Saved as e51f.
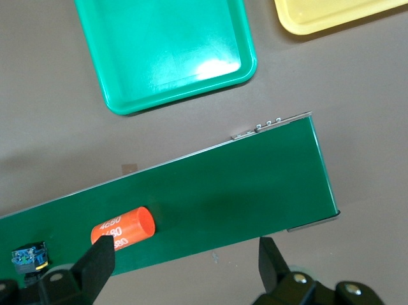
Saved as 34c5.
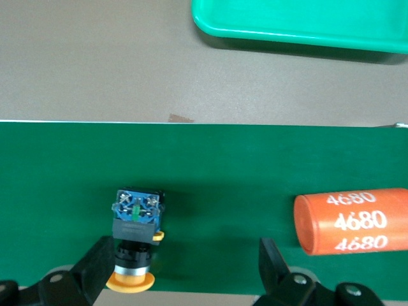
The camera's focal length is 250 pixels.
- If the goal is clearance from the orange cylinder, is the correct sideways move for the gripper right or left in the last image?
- left
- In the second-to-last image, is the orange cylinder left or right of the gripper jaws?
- left
